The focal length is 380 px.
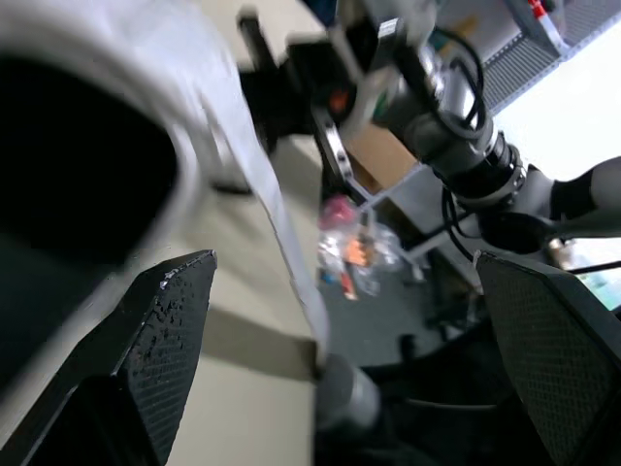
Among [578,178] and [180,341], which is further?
[578,178]

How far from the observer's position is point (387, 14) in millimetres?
186

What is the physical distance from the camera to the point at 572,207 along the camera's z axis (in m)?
0.321

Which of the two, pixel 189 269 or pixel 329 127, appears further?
pixel 329 127

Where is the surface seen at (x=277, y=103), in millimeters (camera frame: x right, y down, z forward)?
(-20, -73, 210)

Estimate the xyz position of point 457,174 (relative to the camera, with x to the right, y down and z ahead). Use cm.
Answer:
(12.0, -5.0, 31.8)

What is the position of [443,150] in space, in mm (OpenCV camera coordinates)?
(100, -64, 292)

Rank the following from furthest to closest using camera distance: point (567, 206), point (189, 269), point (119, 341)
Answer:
point (567, 206), point (189, 269), point (119, 341)

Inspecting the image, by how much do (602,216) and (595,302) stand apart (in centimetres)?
30.0

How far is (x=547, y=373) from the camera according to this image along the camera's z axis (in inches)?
2.80

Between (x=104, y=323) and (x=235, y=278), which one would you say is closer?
(x=104, y=323)

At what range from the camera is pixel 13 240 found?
121 mm

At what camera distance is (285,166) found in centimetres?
30.0

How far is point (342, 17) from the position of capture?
0.199 meters

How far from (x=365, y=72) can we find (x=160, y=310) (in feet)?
0.584

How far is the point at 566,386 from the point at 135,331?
7.4 centimetres

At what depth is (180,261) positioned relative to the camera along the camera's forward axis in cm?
8.4

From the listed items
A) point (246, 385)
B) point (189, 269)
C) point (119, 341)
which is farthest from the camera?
point (246, 385)

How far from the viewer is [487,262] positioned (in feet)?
0.323

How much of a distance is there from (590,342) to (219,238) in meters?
0.169

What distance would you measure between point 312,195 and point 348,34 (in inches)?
5.32

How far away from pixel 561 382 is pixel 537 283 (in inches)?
0.72

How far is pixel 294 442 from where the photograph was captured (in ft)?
0.565
